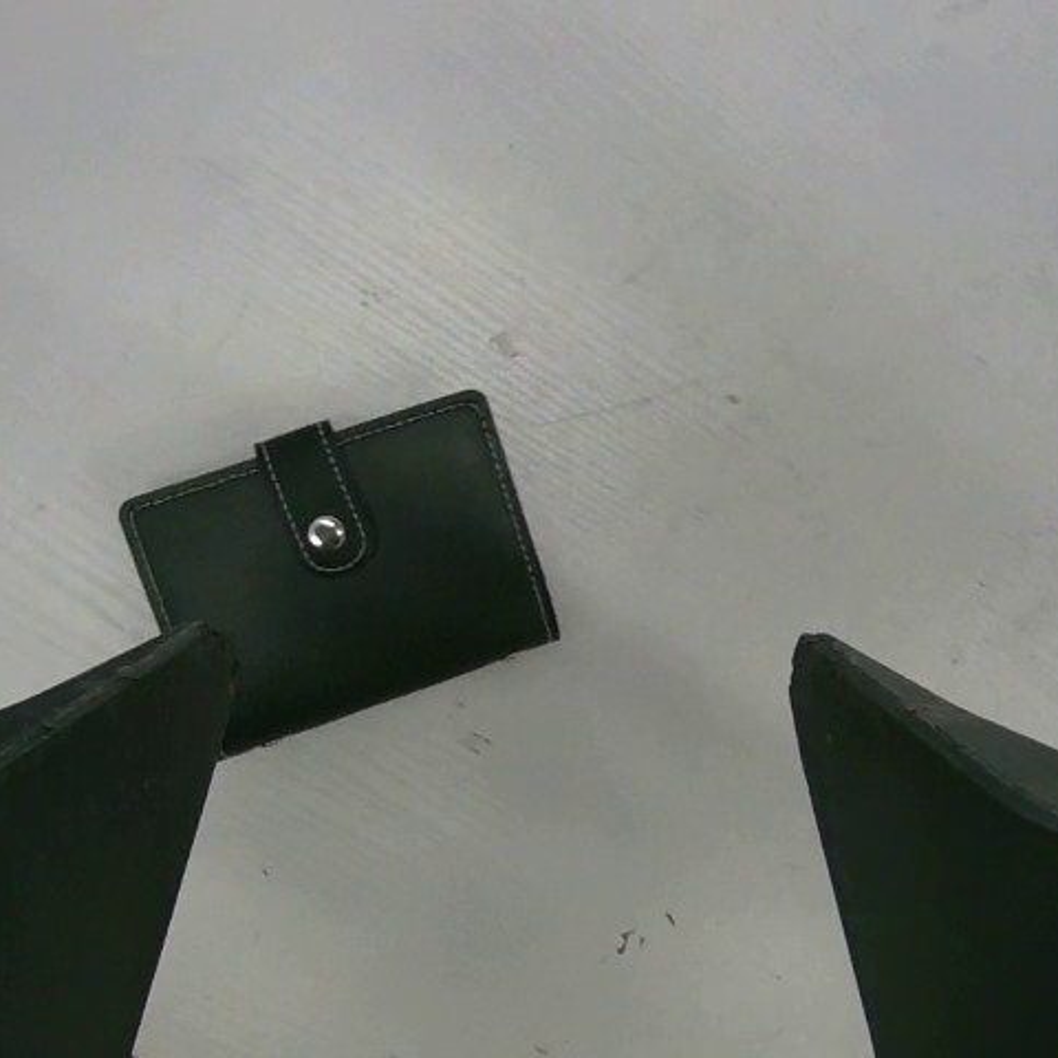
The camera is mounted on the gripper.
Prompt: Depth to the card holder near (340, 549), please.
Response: Around 26 centimeters

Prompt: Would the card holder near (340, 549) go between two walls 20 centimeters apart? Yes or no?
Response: Yes

